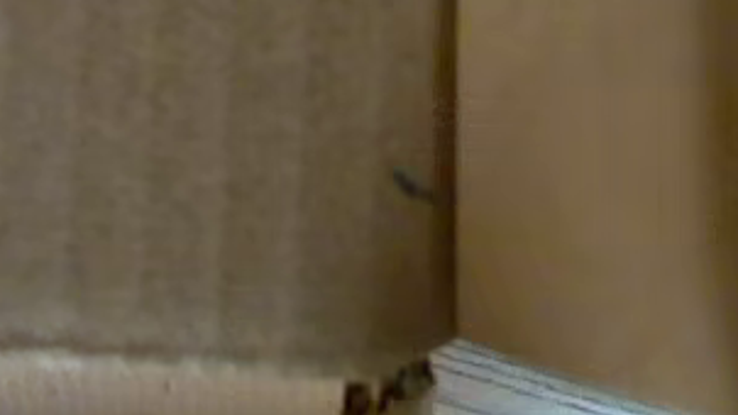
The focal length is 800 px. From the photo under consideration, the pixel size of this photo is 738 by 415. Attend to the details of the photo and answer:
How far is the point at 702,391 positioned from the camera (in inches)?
5.85

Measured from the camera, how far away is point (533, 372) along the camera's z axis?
15.0 cm

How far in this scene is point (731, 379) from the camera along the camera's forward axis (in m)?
0.147

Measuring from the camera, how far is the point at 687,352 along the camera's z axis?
14.4 cm

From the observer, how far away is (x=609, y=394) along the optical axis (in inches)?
5.95
